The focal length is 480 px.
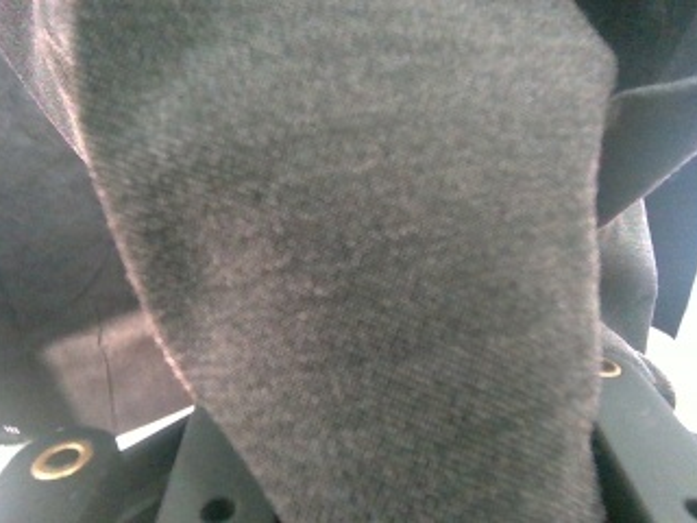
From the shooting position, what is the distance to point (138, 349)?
1.022 meters

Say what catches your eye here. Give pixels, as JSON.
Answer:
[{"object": "cloth", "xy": [358, 271]}]

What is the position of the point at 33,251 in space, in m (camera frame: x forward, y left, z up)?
(0.855, 0.571, 0.018)

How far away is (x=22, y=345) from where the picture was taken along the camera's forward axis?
89.9 cm

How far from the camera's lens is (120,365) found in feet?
3.322

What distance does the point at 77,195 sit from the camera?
0.868 metres

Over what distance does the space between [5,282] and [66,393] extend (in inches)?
10.48

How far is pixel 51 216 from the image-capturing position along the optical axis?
854 millimetres

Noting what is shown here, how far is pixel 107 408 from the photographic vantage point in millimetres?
1022

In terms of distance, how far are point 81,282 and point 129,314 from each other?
0.389ft

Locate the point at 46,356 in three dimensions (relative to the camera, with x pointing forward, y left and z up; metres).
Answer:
(0.926, 0.593, -0.186)

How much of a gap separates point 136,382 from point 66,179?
1.498ft

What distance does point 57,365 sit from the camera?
94.4 cm

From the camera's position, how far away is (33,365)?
0.920 metres
